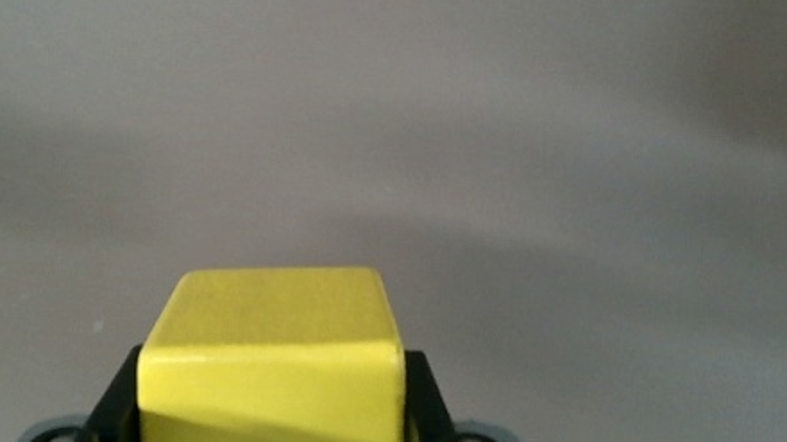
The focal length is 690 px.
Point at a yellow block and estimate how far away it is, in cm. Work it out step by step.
Pixel: (272, 369)
Edge pixels: (142, 415), (401, 415)
Apparent size = 401 - 142 = 259 px
Real size ~ 4.9 cm
Depth = focal length * real size / apparent size = 690 * 4.9 / 259 = 13.1 cm
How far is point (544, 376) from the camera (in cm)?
37.0
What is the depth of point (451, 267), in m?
0.355
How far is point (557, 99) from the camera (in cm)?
33.7
